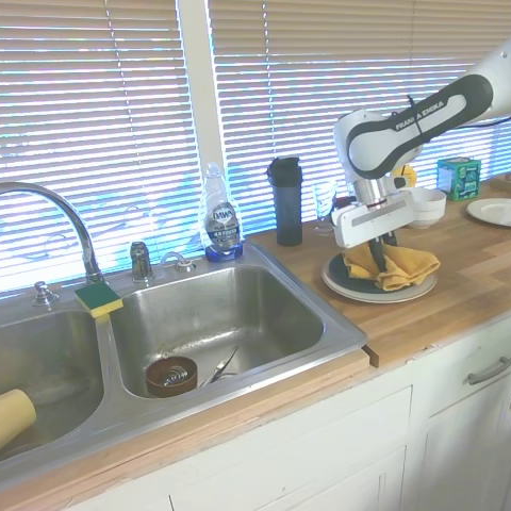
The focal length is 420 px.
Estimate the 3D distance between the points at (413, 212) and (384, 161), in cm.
23.8
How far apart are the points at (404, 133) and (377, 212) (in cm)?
22.8
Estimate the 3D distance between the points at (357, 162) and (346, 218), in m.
0.147
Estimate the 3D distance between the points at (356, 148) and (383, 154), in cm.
5.0
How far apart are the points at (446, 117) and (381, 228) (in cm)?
29.3
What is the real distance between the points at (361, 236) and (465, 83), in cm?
35.2
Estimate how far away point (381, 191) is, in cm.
85.5
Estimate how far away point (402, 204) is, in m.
0.910
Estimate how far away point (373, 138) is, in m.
0.710
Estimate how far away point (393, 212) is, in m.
0.901
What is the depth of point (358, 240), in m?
0.871
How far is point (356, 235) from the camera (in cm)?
86.8
